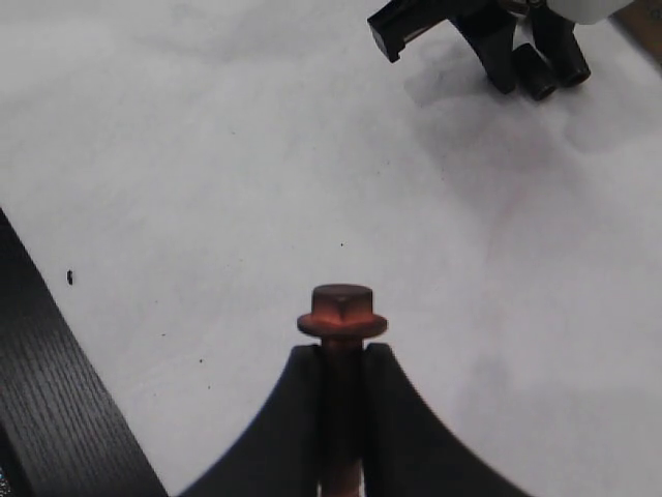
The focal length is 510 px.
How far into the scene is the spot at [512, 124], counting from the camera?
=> Approx. 32.6 cm
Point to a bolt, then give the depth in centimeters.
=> [343, 308], 10.6 cm
